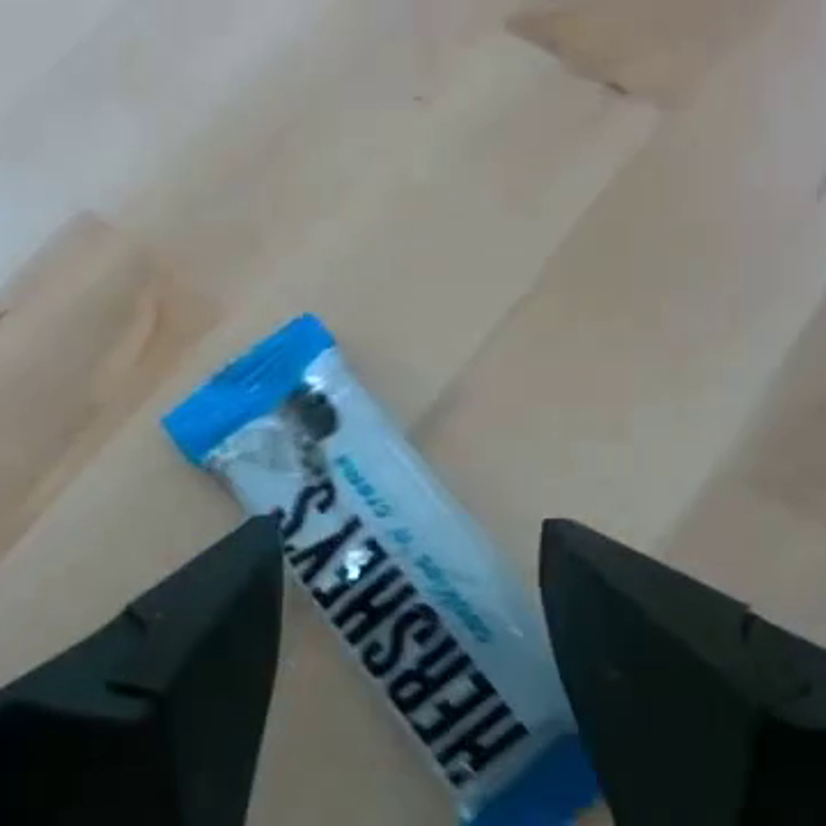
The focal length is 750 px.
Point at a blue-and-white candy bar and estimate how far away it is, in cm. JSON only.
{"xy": [363, 577], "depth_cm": 12.2}
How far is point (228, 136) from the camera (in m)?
0.164
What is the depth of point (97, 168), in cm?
16.4
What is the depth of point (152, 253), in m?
0.155
